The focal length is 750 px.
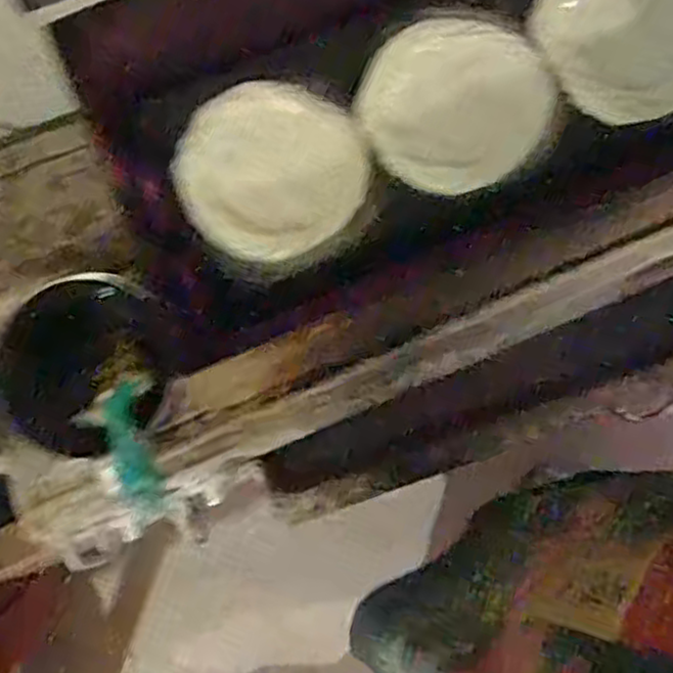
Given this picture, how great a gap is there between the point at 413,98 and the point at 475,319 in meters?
0.212

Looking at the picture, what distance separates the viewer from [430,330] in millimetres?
683

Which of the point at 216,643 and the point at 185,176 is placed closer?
the point at 185,176

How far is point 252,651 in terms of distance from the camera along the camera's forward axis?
1288mm

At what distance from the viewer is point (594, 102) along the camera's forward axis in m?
0.580

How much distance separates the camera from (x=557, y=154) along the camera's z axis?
0.588 meters

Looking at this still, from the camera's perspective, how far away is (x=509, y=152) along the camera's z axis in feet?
1.904

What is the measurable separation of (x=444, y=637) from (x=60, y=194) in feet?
1.645

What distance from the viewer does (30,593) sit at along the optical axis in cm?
116.6

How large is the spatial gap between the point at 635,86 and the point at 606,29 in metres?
0.050

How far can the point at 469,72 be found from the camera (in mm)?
578

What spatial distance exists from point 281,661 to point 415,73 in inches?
40.98

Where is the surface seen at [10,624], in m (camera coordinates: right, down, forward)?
(-0.491, 0.431, 1.136)

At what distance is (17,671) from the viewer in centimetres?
112.8

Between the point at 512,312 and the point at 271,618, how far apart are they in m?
0.831

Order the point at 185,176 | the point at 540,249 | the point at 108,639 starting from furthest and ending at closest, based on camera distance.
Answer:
the point at 108,639 → the point at 540,249 → the point at 185,176

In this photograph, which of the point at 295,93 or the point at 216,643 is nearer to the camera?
the point at 295,93

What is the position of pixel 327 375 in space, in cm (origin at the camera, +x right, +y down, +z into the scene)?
(-0.9, 3.4, 68.4)

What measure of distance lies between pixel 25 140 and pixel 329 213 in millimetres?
343

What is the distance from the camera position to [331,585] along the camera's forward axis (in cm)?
132.6

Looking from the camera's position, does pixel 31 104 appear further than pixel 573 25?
Yes

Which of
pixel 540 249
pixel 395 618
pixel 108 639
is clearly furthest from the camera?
pixel 108 639

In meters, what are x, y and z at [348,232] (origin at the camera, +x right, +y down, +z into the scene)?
(0.008, -0.078, 0.554)
